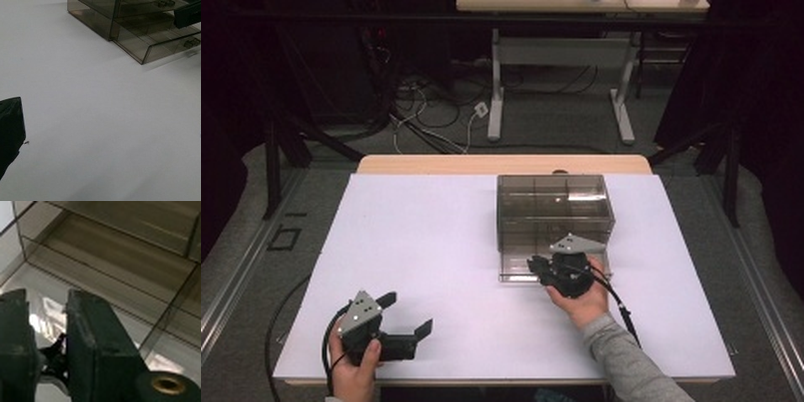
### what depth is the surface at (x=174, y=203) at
13.5 centimetres

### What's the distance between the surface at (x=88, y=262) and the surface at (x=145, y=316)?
4.0 centimetres

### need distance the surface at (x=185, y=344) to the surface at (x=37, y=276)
7.2 centimetres

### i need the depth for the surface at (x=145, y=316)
17.7 centimetres

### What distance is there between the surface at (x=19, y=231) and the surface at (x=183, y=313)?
8.1 centimetres

